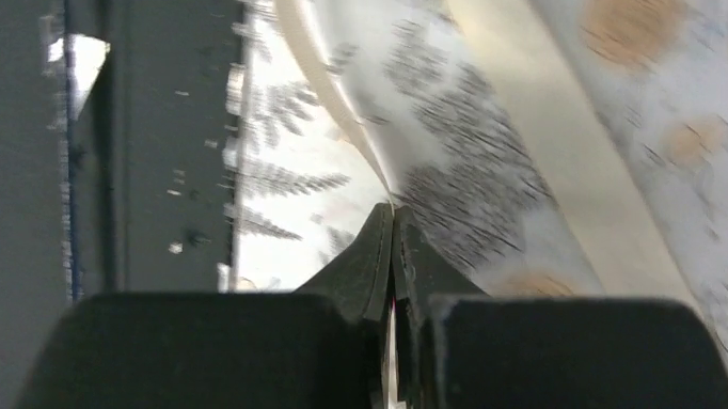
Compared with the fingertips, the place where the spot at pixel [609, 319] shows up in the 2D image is lower.
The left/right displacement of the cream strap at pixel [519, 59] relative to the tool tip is 3.8 centimeters to the right.
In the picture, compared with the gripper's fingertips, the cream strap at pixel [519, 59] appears higher.
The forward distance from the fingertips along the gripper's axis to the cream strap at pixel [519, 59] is 3.2 centimeters.
